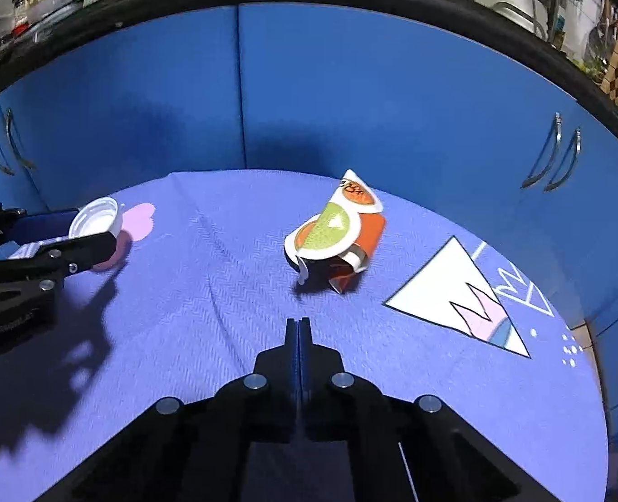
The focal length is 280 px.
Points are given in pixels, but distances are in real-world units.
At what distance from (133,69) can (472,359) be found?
35.5 cm

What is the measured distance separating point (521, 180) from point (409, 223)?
0.709ft

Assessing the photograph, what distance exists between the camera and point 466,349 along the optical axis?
13.9 cm

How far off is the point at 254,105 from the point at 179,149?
96mm

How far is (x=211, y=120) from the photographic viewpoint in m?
0.238

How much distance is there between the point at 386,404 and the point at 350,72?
0.237 m

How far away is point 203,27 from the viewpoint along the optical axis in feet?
0.544

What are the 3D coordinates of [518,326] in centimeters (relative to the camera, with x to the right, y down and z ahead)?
(14.8, 5.2, 15.0)

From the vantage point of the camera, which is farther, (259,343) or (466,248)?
(466,248)

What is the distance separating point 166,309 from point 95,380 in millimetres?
61

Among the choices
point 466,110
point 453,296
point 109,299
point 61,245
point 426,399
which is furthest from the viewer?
point 466,110

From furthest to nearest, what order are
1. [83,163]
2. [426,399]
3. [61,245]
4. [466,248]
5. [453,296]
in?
1. [83,163]
2. [466,248]
3. [453,296]
4. [61,245]
5. [426,399]

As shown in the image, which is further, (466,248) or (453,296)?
(466,248)

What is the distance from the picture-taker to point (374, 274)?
169mm

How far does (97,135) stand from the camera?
230 mm

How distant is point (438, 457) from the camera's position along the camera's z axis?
0.165ft

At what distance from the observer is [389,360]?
134mm

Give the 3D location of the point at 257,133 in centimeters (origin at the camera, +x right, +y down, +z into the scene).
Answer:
(-4.9, -11.6, 25.4)

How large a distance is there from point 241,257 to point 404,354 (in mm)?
110

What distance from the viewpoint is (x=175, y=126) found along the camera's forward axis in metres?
0.239

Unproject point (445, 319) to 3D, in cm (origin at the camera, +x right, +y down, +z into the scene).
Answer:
(8.3, 4.1, 15.2)

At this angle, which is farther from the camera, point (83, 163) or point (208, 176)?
point (83, 163)

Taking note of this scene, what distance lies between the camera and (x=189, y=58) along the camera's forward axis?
0.187m
